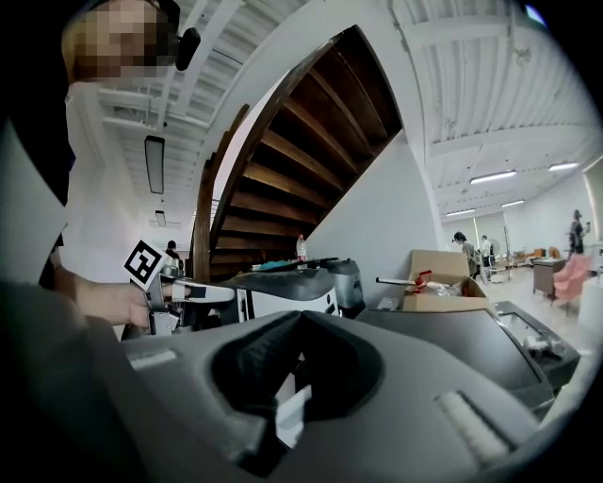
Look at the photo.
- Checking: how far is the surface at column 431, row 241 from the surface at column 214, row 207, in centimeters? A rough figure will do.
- 257 centimeters.
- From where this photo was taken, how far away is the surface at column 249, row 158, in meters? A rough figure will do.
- 0.88 meters.
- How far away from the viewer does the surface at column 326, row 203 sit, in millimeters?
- 1808 millimeters.
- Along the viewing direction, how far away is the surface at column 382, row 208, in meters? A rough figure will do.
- 1.47 meters.
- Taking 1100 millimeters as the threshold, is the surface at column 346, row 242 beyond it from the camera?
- Yes.
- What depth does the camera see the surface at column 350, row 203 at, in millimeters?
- 1699 millimeters.
